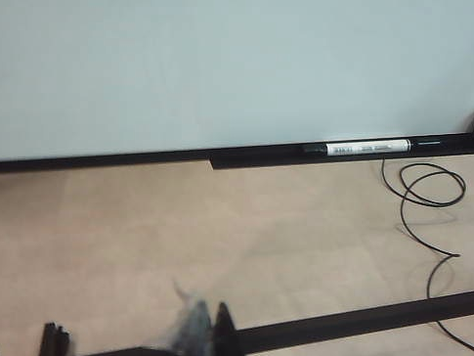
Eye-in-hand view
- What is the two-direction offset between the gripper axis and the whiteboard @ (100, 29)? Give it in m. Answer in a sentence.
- To center the whiteboard @ (100, 29) on the tool axis, the gripper moves 0.137 m left and 0.032 m down.
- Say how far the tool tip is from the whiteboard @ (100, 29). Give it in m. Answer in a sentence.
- The gap from the gripper tips to the whiteboard @ (100, 29) is around 0.376 m.
